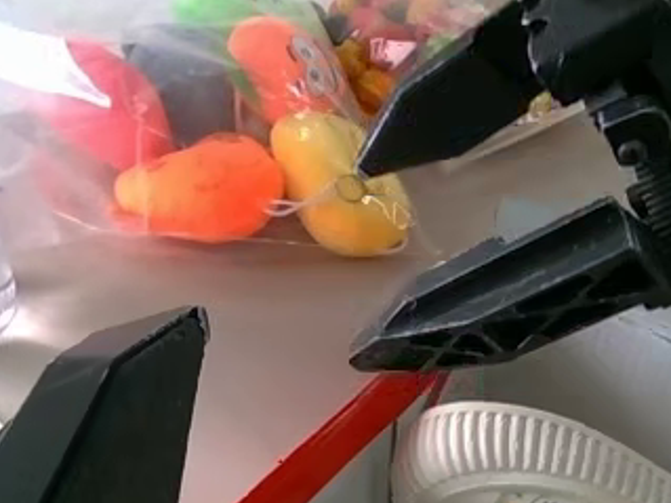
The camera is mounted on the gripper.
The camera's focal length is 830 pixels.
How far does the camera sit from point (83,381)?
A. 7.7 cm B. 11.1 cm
A
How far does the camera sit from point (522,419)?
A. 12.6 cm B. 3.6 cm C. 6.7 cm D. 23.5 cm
D
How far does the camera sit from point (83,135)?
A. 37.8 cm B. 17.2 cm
A
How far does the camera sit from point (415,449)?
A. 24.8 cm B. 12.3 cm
A
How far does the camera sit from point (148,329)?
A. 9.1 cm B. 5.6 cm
A
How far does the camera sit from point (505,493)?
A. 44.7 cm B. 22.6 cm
B
